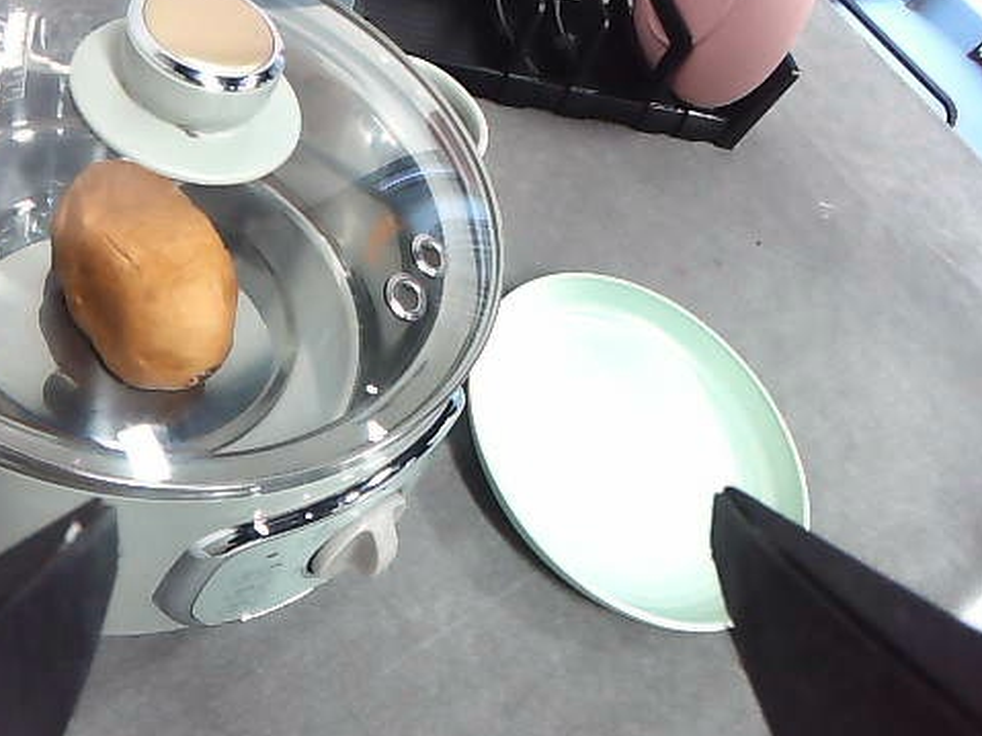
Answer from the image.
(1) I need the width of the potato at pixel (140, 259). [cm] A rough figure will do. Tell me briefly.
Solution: Edge to edge, the potato at pixel (140, 259) spans 9 centimeters.
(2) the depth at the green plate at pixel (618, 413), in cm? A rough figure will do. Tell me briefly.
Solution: The green plate at pixel (618, 413) is at a depth of 52 centimeters.
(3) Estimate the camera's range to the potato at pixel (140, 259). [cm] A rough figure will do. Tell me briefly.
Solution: The distance between the lens and the potato at pixel (140, 259) is 33 centimeters.
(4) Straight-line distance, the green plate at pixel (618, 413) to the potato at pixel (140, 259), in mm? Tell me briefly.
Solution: The green plate at pixel (618, 413) and the potato at pixel (140, 259) are 294 millimeters apart.
